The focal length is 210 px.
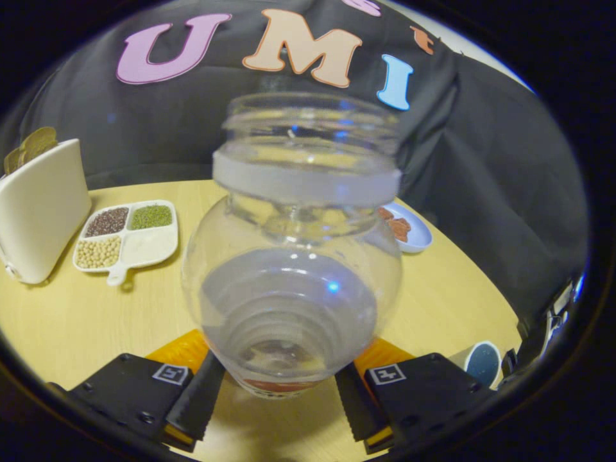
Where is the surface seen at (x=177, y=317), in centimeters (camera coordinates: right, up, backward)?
(-10.9, -8.4, -13.9)

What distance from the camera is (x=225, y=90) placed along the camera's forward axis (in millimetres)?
382

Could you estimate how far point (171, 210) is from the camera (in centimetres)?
24.8

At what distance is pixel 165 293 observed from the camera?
0.505 feet

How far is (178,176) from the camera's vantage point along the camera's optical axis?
474mm

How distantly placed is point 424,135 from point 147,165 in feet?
3.47

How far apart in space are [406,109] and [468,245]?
2.384 feet

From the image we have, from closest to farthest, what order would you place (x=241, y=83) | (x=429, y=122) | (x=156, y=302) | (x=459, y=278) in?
(x=156, y=302)
(x=459, y=278)
(x=241, y=83)
(x=429, y=122)

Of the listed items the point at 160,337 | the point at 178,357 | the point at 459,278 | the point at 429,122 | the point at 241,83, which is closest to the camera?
the point at 178,357

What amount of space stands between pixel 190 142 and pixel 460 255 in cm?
76.8

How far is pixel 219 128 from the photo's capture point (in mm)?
446

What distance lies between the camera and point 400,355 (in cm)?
8.3

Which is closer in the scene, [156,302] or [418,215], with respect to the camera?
[156,302]

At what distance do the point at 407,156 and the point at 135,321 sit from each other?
1.01 metres

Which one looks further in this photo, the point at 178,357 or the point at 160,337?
the point at 160,337

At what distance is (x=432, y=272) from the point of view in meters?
0.34

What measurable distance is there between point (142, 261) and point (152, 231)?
0.06 metres

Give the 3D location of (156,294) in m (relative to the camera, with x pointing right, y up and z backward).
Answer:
(-0.139, -0.066, -0.149)

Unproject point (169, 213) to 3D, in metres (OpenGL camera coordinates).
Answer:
(-0.186, 0.029, -0.240)

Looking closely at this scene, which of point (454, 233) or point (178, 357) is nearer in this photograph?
point (178, 357)

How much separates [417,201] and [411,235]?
2.126 ft

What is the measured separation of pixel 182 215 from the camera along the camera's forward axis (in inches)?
10.40

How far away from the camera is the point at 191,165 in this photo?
47.7cm
